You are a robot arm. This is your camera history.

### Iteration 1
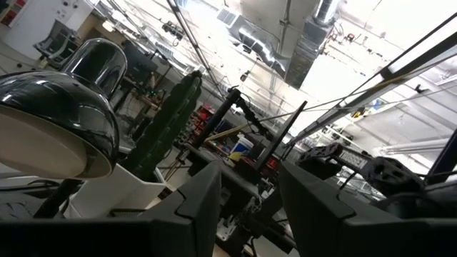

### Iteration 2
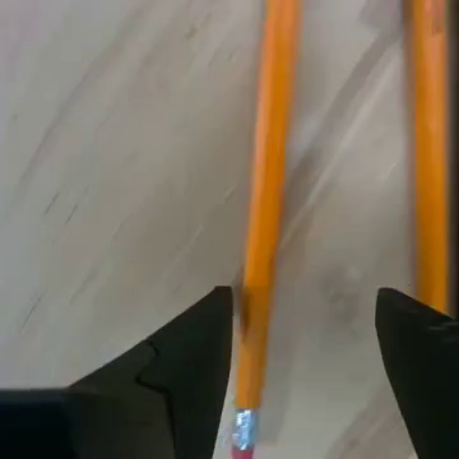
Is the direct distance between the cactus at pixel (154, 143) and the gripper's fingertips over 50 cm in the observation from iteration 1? nope
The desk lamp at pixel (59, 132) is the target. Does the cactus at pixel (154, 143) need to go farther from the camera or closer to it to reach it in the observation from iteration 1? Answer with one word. closer
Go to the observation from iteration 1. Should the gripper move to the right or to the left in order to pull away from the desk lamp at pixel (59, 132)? right
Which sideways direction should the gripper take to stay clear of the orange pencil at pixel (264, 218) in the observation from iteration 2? right
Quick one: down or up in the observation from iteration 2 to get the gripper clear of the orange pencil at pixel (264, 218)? down
